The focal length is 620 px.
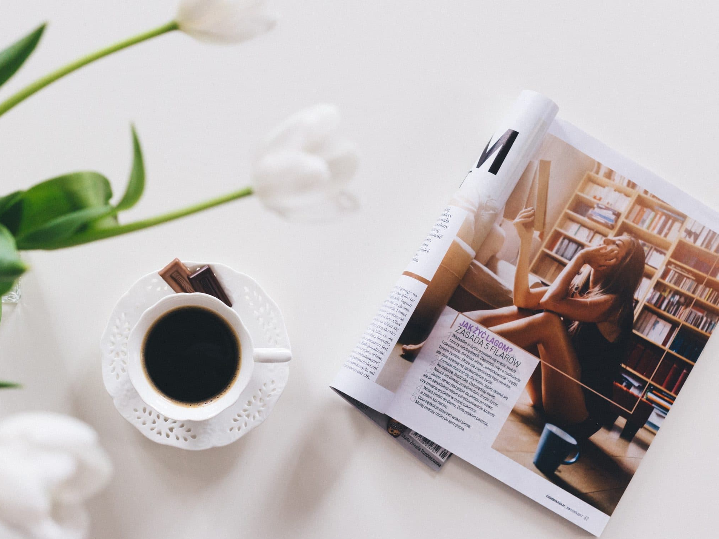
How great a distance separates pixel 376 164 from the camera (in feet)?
2.16

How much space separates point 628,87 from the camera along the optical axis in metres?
0.69

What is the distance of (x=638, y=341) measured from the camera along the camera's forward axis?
666 millimetres

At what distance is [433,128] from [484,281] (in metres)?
0.17

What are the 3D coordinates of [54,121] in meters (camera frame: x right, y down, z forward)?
(-0.31, -0.15, 0.62)

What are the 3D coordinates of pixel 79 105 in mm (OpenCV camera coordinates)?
(-283, -166, 625)

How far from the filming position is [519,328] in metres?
0.65

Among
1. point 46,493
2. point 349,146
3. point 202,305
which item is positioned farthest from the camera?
point 202,305

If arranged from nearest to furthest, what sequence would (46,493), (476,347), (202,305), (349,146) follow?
(46,493) → (349,146) → (202,305) → (476,347)

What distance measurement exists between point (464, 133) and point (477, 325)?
206 millimetres

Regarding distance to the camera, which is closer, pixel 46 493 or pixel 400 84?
pixel 46 493

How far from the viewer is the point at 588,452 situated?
662mm

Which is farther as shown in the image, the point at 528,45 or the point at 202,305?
the point at 528,45

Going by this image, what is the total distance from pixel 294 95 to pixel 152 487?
43 cm

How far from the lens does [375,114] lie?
0.66 m

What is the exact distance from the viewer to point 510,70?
0.68m

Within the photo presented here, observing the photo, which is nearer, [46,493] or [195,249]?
[46,493]

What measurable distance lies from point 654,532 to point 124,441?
57 cm

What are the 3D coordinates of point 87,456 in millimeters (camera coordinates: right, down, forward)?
(-98, 67, 222)

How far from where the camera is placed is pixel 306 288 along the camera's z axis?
644 mm

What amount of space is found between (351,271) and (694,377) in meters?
0.39

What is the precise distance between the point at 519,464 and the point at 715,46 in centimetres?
51

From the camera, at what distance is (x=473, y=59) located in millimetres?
675
